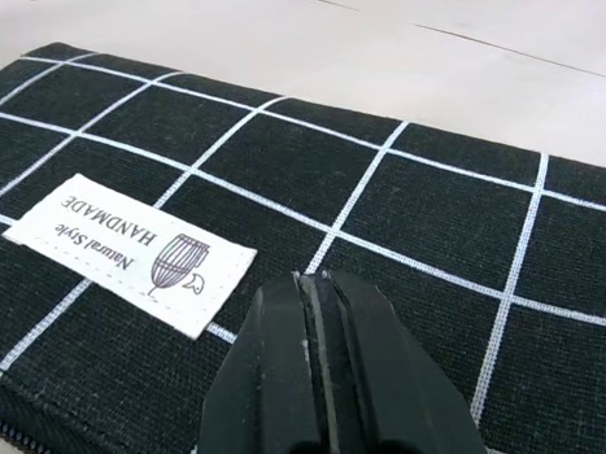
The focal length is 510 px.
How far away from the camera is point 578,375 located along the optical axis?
0.332 feet

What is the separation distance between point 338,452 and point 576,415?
6.0cm

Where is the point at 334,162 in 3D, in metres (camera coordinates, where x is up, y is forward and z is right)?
(0.018, 0.148, 0.009)

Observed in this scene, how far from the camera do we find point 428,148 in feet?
0.508

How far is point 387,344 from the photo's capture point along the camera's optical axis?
2.89 inches

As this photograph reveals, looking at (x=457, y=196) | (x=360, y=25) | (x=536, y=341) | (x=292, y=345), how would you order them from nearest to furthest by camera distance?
(x=292, y=345), (x=536, y=341), (x=457, y=196), (x=360, y=25)

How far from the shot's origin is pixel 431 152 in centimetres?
15.3

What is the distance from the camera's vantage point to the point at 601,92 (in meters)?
0.218

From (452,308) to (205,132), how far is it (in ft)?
0.295

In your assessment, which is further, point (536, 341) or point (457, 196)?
point (457, 196)

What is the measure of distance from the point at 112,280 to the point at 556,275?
0.331 ft

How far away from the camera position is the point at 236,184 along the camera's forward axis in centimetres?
14.0

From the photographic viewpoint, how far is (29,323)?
0.343 ft

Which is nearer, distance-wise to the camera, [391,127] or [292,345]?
[292,345]

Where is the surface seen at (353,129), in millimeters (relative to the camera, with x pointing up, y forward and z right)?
(30, 161, 15)

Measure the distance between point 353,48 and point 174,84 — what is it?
10.0 centimetres

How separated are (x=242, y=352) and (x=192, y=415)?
0.022 metres

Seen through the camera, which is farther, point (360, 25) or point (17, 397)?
point (360, 25)

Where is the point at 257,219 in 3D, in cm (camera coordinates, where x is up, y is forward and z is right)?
(0.2, 13.1, -1.2)

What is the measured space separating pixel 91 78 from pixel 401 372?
164mm

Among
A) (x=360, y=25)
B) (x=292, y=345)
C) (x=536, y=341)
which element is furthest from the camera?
(x=360, y=25)

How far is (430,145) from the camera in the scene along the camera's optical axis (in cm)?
15.6

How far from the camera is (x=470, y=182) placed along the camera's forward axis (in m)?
0.144
